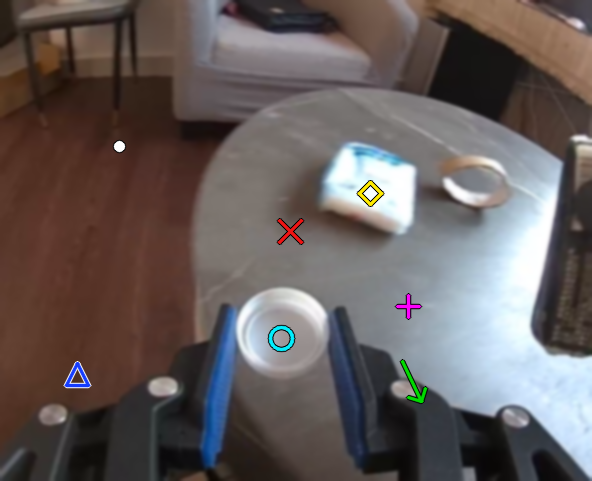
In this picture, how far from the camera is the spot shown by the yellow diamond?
23.0 cm
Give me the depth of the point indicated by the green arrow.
7.5 cm
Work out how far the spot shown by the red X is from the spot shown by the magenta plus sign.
8.1 cm
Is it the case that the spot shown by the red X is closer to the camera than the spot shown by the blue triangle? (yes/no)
yes
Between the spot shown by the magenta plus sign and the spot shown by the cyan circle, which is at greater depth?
the spot shown by the magenta plus sign
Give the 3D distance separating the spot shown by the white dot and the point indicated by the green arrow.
123.6 cm
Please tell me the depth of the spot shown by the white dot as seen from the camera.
110.1 cm
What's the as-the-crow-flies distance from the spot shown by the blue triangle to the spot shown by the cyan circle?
67.3 cm
